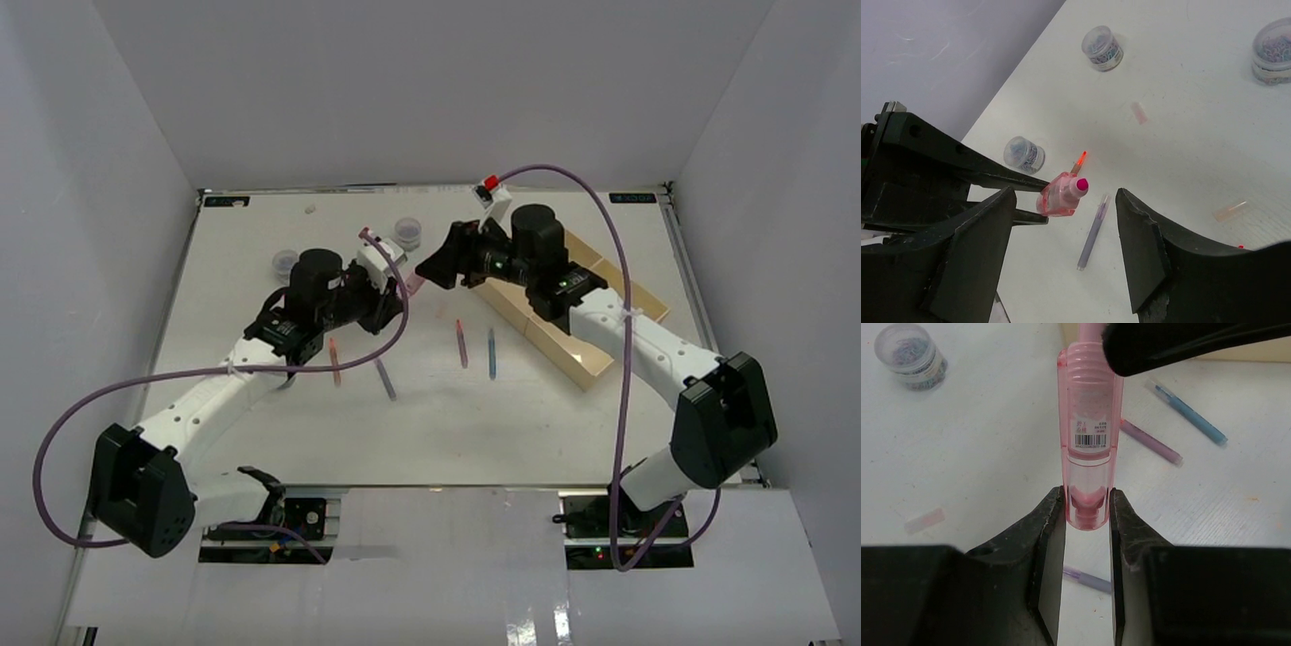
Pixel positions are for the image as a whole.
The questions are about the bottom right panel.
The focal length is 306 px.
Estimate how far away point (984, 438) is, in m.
0.359
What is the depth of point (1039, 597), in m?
0.080
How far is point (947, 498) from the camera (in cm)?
34.0
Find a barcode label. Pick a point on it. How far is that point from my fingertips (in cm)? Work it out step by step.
Where the fingertips would meet: at (1088, 496), depth ≈ 14.9 cm
Barcode label: at (1091, 432), depth ≈ 12.5 cm
Forward = object depth - fingertip depth = 12.5 - 14.9 = -2.4 cm
Right of the fingertips ≈ 0.2 cm
Down from the fingertips ≈ -2.9 cm
Total distance = sqrt(forward^2 + right^2 + down^2) = sqrt((-2.4)^2 + 0.2^2 + (-2.9)^2) = 3.8 cm
